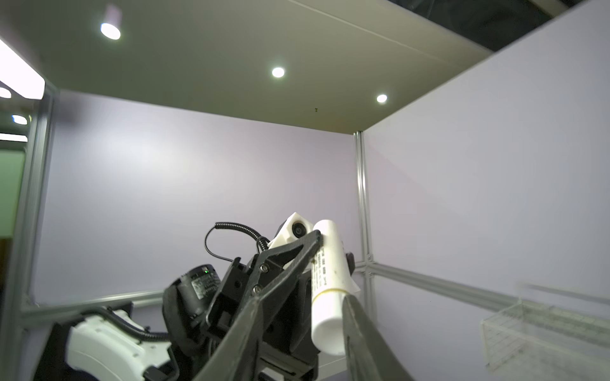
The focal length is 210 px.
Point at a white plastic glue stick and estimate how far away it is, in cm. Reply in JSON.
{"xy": [333, 283], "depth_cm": 12.0}
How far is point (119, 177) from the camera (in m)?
0.620
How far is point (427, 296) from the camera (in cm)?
67.1
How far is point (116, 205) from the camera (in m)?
0.609
